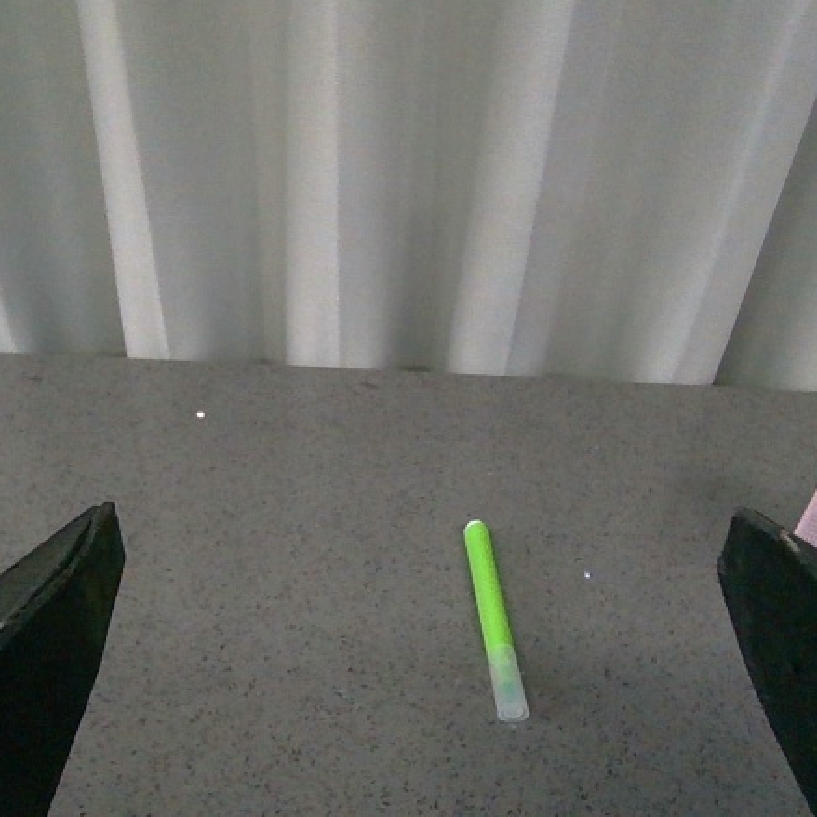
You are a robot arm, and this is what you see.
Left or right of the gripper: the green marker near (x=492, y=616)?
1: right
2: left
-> 1
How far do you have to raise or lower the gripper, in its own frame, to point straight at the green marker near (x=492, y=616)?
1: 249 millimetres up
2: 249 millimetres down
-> 2
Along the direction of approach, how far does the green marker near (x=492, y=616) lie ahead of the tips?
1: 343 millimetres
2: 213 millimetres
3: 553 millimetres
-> 2
